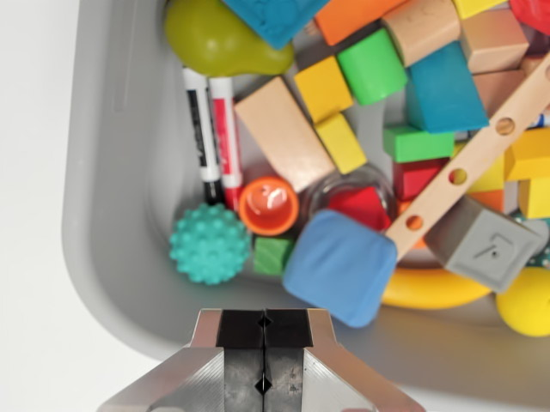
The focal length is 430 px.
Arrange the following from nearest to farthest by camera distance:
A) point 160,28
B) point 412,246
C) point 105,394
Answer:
point 160,28
point 412,246
point 105,394

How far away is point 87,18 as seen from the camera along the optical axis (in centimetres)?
24.7

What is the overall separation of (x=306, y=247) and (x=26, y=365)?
0.34 meters

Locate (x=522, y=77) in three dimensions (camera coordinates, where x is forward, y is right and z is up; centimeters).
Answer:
(34.7, 19.1, 10.3)

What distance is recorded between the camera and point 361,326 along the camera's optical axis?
1.227ft

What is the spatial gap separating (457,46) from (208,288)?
0.29 meters

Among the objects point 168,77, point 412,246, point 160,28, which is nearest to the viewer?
point 160,28

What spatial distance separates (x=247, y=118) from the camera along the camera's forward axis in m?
0.36

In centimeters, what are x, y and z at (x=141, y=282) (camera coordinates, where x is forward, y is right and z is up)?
(33.8, -10.8, -5.8)

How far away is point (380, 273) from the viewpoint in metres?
0.33

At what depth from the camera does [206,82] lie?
35.6 centimetres

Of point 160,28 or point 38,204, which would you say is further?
point 38,204

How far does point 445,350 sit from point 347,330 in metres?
0.09

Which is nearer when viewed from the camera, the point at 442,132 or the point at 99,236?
the point at 99,236

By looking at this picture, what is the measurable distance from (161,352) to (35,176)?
206mm

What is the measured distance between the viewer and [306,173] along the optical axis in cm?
37.1

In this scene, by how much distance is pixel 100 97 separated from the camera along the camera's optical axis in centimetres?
26.3

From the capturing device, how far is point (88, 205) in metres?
0.28

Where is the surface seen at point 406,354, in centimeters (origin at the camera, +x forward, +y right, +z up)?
(35.6, 10.2, -11.9)

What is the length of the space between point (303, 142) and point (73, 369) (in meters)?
0.34

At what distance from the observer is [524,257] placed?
0.34 meters

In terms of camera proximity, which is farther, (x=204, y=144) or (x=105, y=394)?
(x=105, y=394)

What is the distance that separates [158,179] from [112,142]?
0.09 meters
